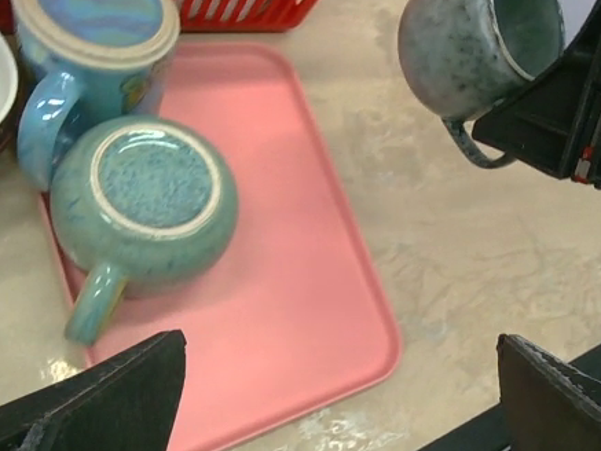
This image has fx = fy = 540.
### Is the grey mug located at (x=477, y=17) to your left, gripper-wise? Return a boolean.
False

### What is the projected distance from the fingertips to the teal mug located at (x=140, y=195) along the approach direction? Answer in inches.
Approximately 6 inches.

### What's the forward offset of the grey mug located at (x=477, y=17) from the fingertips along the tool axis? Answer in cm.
Approximately 22 centimetres.

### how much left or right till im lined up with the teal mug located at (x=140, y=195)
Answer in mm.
115 millimetres to the left.

